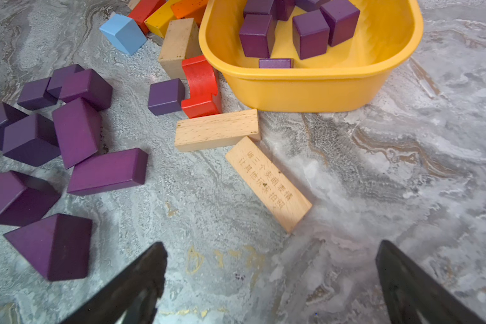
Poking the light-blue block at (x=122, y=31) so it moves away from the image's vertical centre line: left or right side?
right
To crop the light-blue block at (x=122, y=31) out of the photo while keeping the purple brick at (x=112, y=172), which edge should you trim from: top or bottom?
top
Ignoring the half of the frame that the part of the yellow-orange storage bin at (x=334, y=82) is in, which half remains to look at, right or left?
left
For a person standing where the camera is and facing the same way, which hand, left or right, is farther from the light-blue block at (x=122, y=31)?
right
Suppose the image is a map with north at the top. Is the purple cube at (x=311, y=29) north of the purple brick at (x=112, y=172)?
yes
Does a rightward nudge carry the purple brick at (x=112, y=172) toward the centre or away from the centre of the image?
toward the centre
